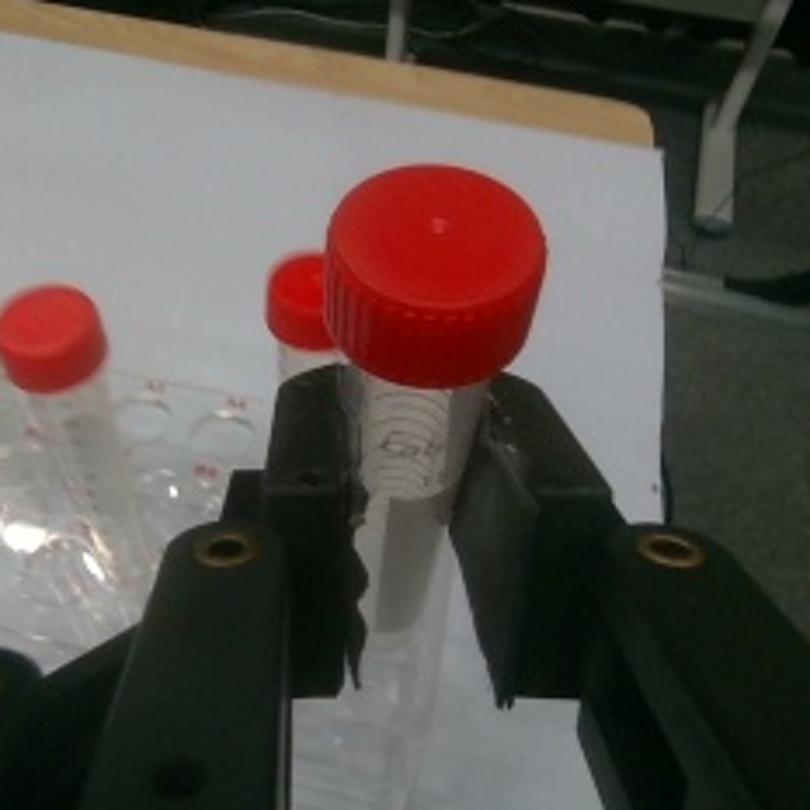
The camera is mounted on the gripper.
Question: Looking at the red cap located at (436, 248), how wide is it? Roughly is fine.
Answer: 18 mm

